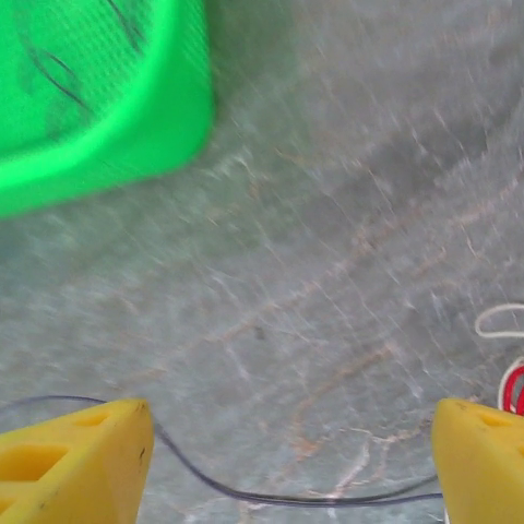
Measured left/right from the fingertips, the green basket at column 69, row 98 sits 15.6 cm to the left.
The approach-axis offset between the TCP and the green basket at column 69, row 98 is 24.8 cm.
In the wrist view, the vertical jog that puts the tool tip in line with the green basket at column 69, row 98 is 4.3 cm up.
